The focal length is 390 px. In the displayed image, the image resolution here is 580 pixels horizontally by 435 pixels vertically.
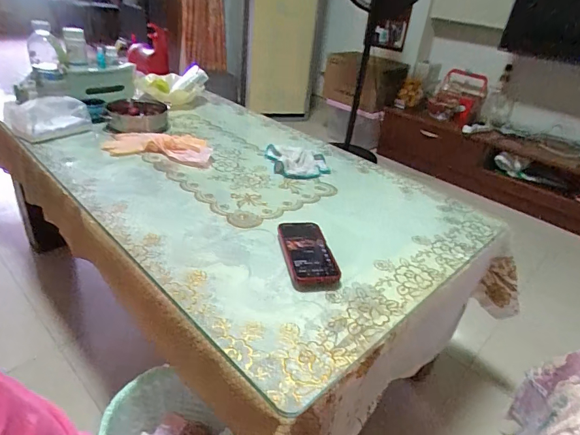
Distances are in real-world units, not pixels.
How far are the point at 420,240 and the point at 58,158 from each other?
0.849m

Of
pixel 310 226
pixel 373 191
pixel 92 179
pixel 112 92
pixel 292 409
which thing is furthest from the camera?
pixel 112 92

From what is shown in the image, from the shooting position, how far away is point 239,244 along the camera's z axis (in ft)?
2.335

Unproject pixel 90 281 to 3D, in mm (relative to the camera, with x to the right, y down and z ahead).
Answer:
(-659, 211, 1310)

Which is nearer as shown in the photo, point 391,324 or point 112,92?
point 391,324

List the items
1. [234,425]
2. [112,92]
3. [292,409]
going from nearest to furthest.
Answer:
[292,409] < [234,425] < [112,92]

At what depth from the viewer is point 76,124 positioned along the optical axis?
106.1cm

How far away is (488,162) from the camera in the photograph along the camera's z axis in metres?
2.307

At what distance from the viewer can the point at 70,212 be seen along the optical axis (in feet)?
2.655

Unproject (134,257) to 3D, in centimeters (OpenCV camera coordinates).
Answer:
(-25.1, 6.5, 64.2)

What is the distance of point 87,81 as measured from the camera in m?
1.208

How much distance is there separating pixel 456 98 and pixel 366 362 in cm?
247.5

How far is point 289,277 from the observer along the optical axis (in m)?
0.640

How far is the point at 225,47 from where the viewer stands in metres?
2.111

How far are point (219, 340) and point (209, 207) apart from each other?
34.6 cm

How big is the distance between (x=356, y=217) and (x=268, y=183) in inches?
8.68

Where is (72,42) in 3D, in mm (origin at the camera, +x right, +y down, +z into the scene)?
(-685, -552, 1249)

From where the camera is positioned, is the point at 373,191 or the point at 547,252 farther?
the point at 547,252

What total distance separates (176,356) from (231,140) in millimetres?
700

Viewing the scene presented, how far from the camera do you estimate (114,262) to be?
708 mm

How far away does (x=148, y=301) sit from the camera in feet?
2.066

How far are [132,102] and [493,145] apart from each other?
2016 mm

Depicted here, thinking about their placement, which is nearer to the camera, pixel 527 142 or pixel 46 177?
pixel 46 177
